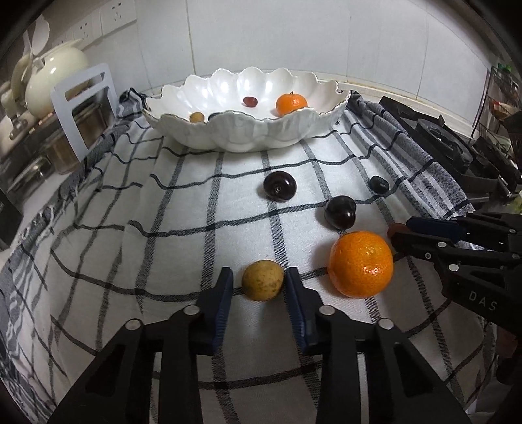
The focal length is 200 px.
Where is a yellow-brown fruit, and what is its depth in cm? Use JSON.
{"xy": [263, 280], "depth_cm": 10.9}
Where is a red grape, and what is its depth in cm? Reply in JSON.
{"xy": [250, 101], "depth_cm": 29.7}
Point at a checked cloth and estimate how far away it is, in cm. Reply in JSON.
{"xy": [163, 228], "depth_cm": 15.9}
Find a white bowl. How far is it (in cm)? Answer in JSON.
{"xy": [248, 134], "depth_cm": 16.6}
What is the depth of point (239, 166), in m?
0.21
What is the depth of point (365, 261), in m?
0.10
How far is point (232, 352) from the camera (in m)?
0.10
